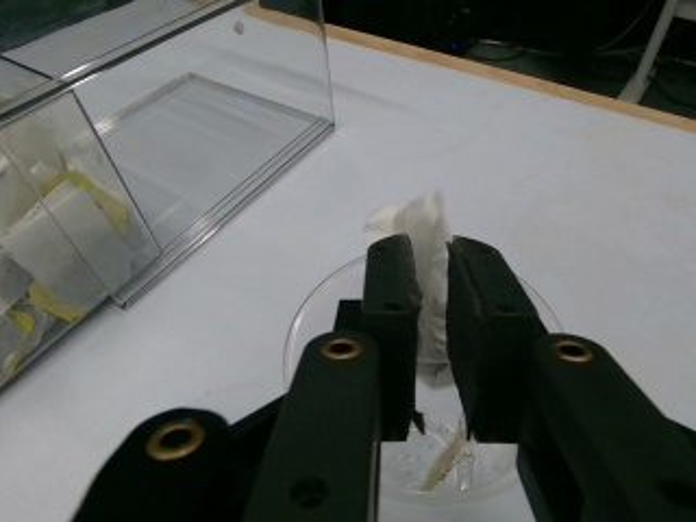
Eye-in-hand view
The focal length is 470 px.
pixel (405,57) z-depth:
40.8cm.
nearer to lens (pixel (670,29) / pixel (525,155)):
Pixel (525,155).
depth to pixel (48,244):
20.9cm.
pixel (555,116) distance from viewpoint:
33.7cm.
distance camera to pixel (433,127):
33.7cm.
